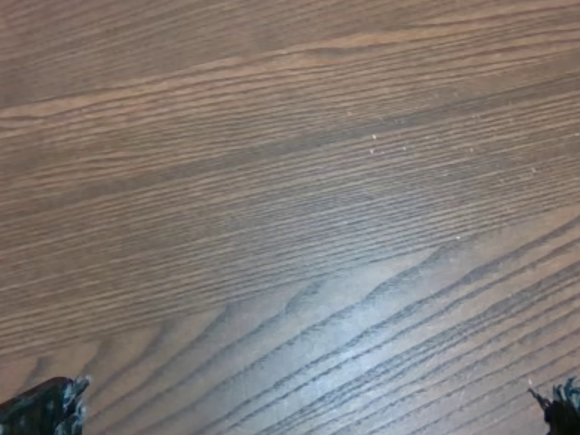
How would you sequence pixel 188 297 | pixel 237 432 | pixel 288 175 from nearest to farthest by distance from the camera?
pixel 237 432, pixel 188 297, pixel 288 175

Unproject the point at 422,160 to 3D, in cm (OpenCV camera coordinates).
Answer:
(8.0, -3.5, 29.0)

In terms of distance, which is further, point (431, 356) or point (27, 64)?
point (27, 64)

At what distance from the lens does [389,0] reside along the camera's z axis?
1.146ft

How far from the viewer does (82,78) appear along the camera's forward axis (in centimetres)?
32.2

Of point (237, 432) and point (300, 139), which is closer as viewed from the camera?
point (237, 432)

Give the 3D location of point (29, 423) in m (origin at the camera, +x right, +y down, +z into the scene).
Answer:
(-0.044, 0.035, 0.082)

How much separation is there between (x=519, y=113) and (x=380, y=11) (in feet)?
0.399

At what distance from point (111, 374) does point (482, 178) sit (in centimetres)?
23.1

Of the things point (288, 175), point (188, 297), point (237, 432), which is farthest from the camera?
point (288, 175)

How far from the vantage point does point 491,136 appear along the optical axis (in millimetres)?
297

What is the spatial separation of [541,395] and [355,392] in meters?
0.094

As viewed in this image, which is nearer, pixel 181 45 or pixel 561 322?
pixel 561 322

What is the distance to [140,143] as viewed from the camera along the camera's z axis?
299 mm

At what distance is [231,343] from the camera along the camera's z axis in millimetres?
246

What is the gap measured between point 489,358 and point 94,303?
0.676ft

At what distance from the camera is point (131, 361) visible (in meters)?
0.243

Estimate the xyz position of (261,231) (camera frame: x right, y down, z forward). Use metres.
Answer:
(-0.015, 0.008, 0.272)

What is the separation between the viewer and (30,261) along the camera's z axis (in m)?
0.268

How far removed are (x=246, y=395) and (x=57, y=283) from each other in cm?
11.7

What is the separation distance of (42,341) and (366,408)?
16.5cm

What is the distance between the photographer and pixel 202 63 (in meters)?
0.326

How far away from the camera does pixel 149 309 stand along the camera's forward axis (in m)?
0.254
